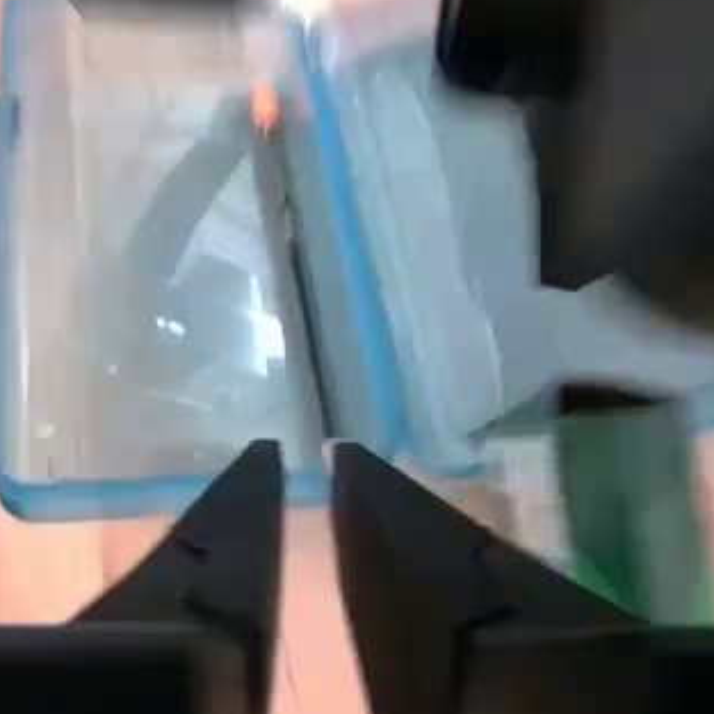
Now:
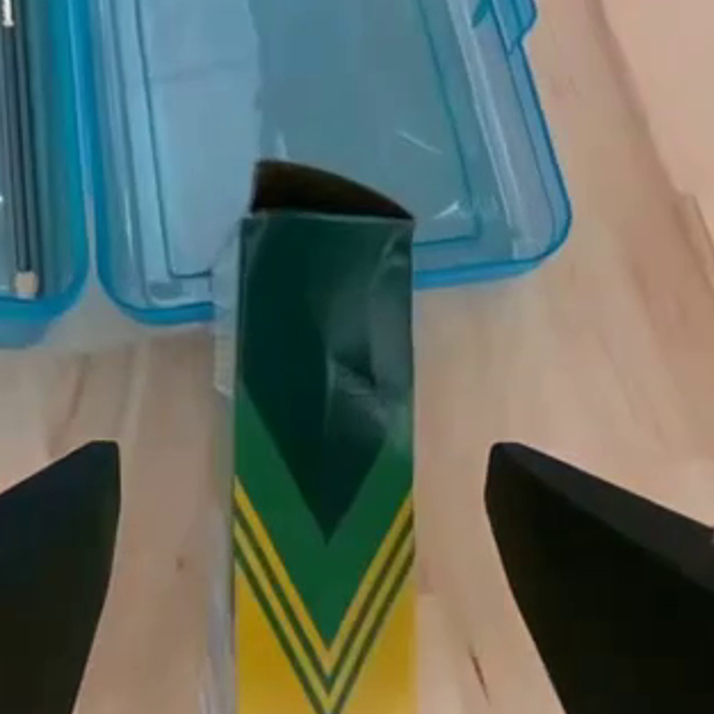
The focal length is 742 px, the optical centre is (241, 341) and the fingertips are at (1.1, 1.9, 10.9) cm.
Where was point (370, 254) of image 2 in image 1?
[659, 430]
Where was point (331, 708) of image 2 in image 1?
out of view
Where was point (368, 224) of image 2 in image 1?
[650, 409]
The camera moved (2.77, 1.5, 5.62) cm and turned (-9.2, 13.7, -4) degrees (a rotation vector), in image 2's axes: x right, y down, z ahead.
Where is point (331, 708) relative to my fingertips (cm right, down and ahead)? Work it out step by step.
In image 1: out of view, so can't triangulate
Depth ≈ 9.8 cm
Right of the camera = (x - centre x) * depth / focal length = (331 - 241) * 9.8 / 742 = 1.2 cm
Down from the camera = (y - centre y) * depth / focal length = (708 - 341) * 9.8 / 742 = 4.8 cm
From the fingertips = (right, down, depth) - fingertips = (1.2, 4.8, 9.8) - (1.1, 1.9, 10.9) = (0.1, 2.9, -1.1) cm
Between the fingers? no
